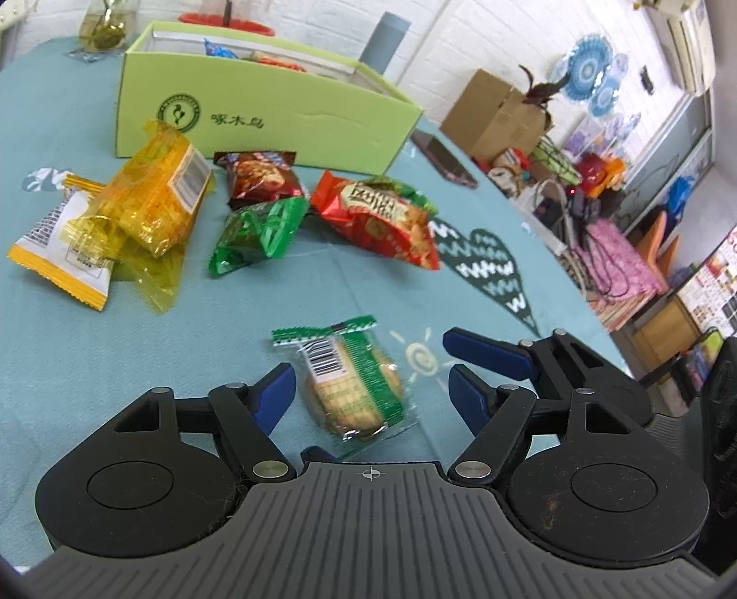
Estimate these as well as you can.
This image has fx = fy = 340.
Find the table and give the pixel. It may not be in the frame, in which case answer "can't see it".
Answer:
<138, 368>
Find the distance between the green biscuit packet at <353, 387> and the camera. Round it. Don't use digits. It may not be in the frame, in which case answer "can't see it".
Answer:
Six inches.
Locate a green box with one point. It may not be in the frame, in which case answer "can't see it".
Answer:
<258, 115>
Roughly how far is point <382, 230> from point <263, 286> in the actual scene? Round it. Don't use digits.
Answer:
Four inches.
